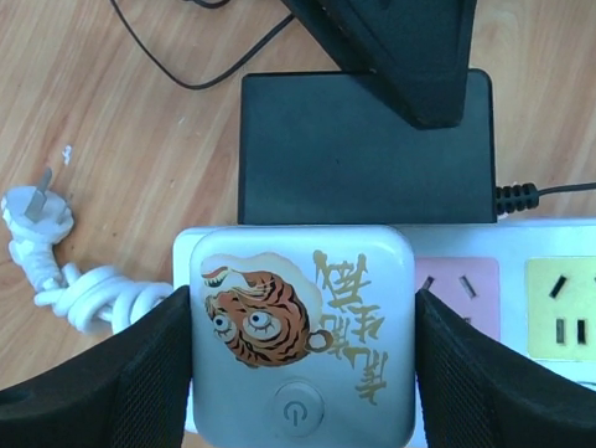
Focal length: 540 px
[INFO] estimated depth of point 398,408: 13 centimeters
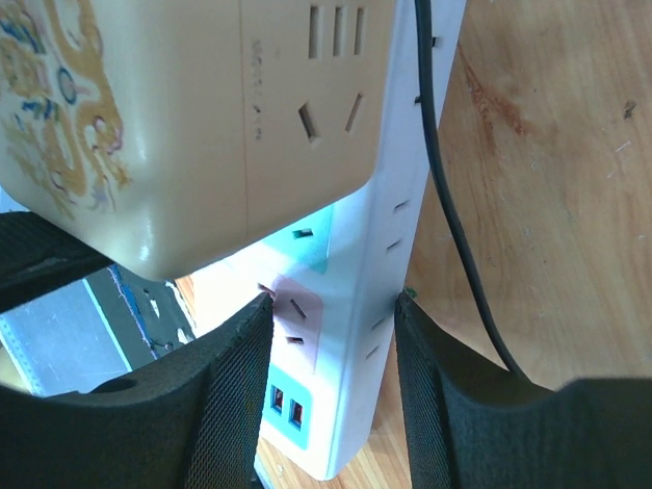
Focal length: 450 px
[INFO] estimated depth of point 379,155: 11 centimeters
